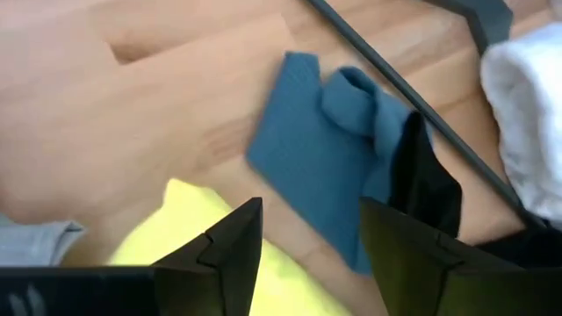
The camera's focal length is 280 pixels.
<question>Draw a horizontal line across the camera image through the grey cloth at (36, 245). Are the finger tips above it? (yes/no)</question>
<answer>yes</answer>
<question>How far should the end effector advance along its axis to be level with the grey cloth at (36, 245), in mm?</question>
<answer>32 mm</answer>
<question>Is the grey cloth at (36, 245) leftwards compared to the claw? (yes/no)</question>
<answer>yes</answer>
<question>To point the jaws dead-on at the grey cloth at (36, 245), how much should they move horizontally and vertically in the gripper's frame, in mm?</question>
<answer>left 146 mm, then down 43 mm</answer>
